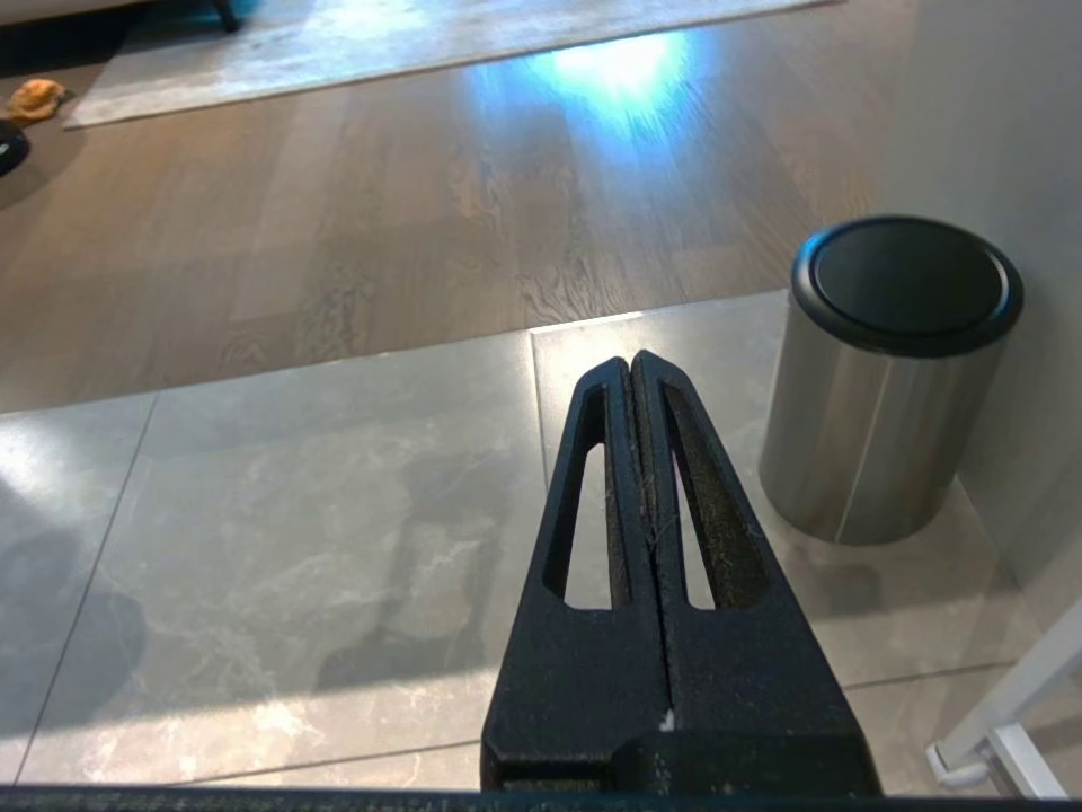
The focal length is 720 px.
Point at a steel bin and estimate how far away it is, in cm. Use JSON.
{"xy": [892, 371], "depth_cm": 61.8}
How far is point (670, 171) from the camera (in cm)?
130.0
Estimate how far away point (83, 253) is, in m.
1.346
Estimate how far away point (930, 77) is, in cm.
75.7
